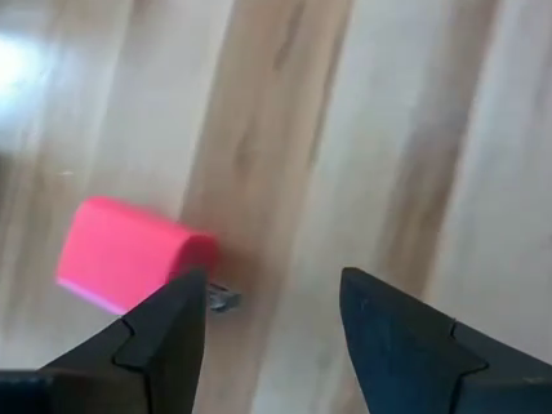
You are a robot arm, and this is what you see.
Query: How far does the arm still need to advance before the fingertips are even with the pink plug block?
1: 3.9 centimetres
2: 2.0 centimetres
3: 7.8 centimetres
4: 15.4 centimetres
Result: 2
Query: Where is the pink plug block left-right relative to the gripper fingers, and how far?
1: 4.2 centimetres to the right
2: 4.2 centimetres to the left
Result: 2
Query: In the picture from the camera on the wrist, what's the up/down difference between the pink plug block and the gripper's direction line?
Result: 0.3 centimetres up
